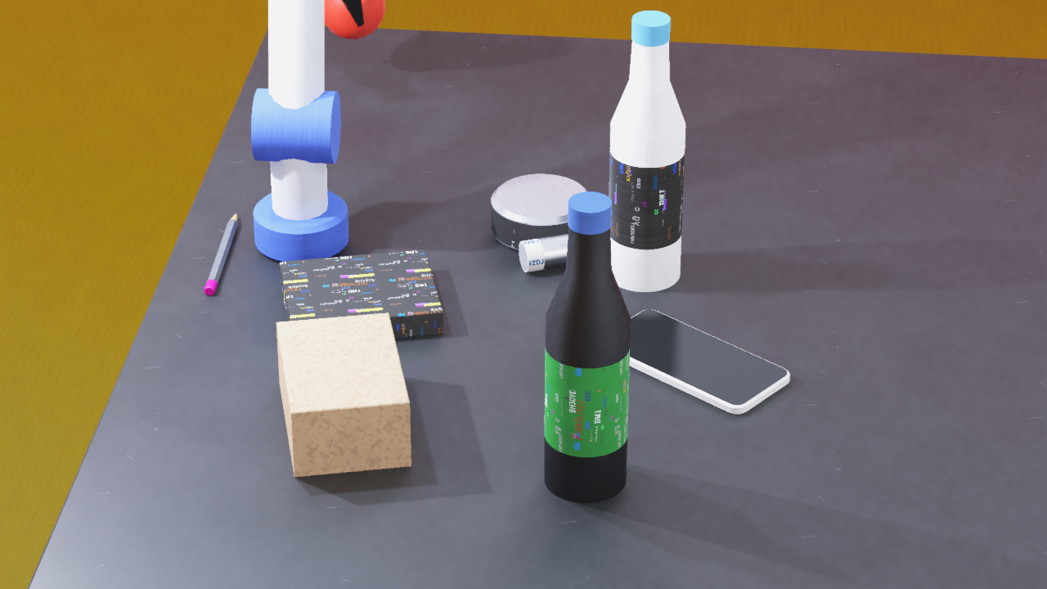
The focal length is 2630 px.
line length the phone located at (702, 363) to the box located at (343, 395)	30 cm.
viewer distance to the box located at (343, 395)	191 cm.
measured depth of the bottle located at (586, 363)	183 cm.
